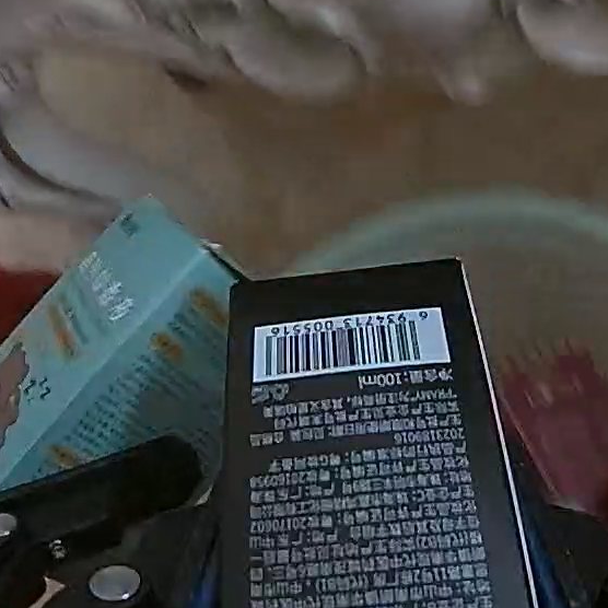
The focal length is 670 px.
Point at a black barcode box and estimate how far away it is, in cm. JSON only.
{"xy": [367, 477], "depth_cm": 8.8}
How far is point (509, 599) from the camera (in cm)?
7.5
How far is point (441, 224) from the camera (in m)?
0.29
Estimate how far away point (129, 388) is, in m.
0.13
